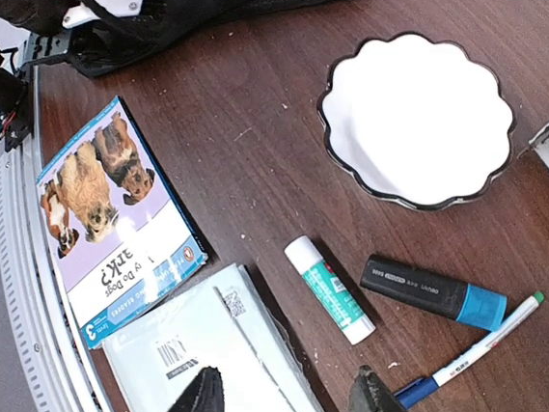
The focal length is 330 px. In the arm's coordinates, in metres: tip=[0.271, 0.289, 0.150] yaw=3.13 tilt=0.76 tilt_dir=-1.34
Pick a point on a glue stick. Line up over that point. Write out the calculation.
Glue stick: pixel (306, 258)
Going straight down, the gripper lands at: (327, 342)
Offset right in the picture ≈ -0.010 m
Offset up in the picture ≈ 0.059 m
Picture right, in the arm's axes = (cos(yaw), sin(yaw)) = (cos(3.13), sin(3.13)) = (-1.000, 0.012)
Picture up, in the arm's axes = (-sin(yaw), cos(yaw)) = (-0.012, -1.000)
Move = offset right · picture right + offset up · picture up = -0.010 · (-1.000, 0.012) + 0.059 · (-0.012, -1.000) = (0.009, -0.059) m
Target = tip + move = (0.271, 0.289) + (0.009, -0.059) = (0.280, 0.230) m
Distance to move = √(0.009² + (-0.059)²) = 0.060 m
Lined up before the move (within 0.02 m)? 0.060 ≥ 0.02, so no
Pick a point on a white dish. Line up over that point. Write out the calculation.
White dish: pixel (420, 123)
Going straight down, the gripper lands at: (327, 342)
Offset right in the picture ≈ 0.077 m
Offset up in the picture ≈ 0.141 m
Picture right, in the arm's axes = (cos(yaw), sin(yaw)) = (cos(3.13), sin(3.13)) = (-1.000, 0.012)
Picture up, in the arm's axes = (-sin(yaw), cos(yaw)) = (-0.012, -1.000)
Move = offset right · picture right + offset up · picture up = 0.077 · (-1.000, 0.012) + 0.141 · (-0.012, -1.000) = (-0.079, -0.140) m
Target = tip + move = (0.271, 0.289) + (-0.079, -0.140) = (0.192, 0.149) m
Distance to move = √((-0.079)² + (-0.140)²) = 0.161 m
Lined up before the move (within 0.02 m)? 0.161 ≥ 0.02, so no
